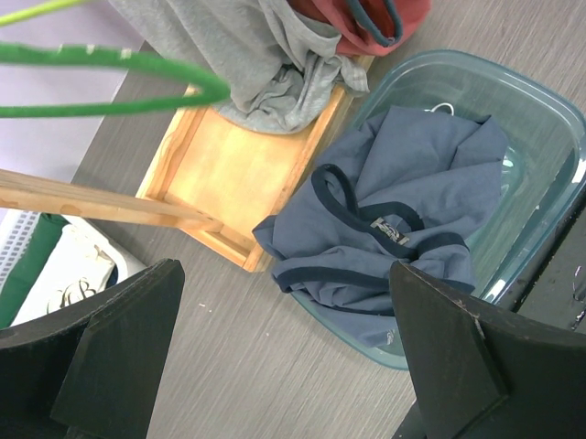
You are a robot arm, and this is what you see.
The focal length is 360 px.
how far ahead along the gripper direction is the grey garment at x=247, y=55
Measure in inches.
13.4 inches.
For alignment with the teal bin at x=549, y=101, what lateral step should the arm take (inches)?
11.1 inches to the right.
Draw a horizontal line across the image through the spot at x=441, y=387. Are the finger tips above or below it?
Above.
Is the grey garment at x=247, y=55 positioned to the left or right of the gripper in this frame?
Left.
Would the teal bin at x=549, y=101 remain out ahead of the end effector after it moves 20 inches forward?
No.
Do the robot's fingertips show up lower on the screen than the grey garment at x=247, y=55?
Yes.
